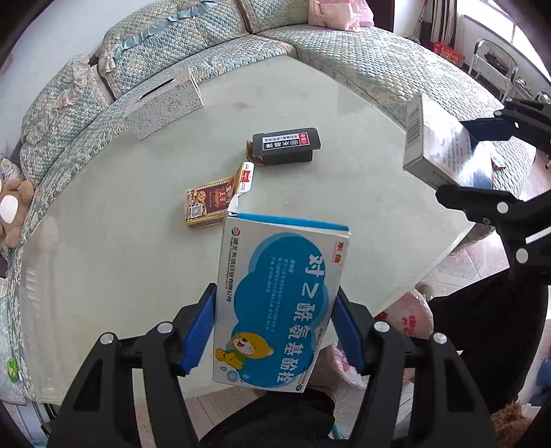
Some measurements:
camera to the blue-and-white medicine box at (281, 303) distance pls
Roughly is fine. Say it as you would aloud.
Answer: ten centimetres
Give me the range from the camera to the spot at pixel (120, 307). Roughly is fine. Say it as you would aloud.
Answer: twenty-six centimetres
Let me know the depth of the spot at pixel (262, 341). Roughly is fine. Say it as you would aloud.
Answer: ten centimetres
